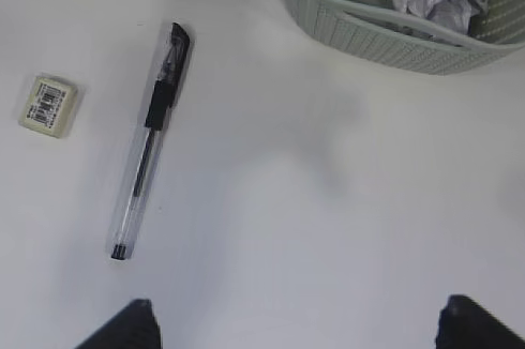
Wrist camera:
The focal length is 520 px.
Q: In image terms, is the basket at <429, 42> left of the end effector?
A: No.
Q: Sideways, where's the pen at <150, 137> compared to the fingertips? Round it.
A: Left 9 centimeters.
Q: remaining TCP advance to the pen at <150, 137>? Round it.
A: Approx. 22 centimeters.
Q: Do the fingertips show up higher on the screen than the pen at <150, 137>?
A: No.
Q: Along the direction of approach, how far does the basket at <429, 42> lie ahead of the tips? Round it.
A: Approx. 18 centimeters.
